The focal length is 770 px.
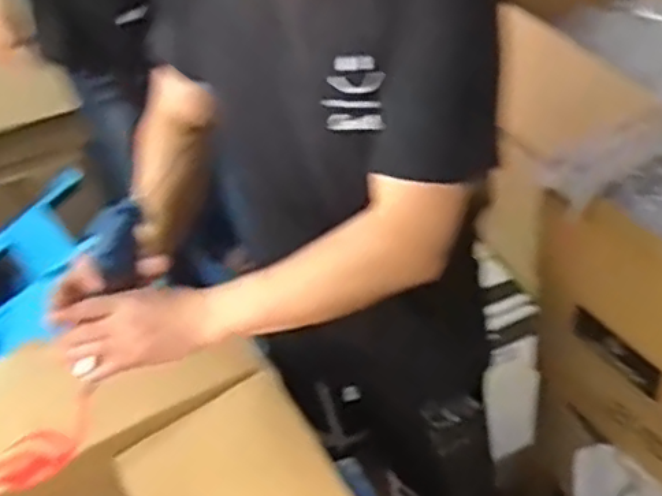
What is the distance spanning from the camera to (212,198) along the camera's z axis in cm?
97.4

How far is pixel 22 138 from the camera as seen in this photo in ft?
7.643

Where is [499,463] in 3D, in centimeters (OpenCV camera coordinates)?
(34.9, 44.7, 154.8)

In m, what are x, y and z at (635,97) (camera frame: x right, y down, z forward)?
(0.396, -0.196, 0.976)

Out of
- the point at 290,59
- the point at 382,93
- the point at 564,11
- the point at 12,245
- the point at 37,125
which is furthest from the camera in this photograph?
the point at 37,125

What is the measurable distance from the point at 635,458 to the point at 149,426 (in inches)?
25.52

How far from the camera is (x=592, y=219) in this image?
2.993ft

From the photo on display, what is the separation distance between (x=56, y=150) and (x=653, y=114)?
1.806 meters

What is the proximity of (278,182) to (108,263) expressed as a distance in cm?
22.2

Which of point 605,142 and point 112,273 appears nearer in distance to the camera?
point 112,273

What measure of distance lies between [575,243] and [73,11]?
122.8cm

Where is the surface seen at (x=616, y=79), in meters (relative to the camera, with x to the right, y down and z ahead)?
(0.369, -0.218, 0.974)

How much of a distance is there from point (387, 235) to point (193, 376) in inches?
14.46

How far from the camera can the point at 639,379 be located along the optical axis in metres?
0.958

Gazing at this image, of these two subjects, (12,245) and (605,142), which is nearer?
(605,142)

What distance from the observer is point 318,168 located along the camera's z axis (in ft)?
2.888

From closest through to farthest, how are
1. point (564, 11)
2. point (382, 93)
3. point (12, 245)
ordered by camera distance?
point (382, 93) < point (564, 11) < point (12, 245)

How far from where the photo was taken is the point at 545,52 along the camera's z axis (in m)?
0.975

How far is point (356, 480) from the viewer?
1.735 m

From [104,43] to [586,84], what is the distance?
44.75 inches

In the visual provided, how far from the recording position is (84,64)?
1.852 m

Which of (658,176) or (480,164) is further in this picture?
(658,176)

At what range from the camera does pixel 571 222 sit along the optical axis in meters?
0.931
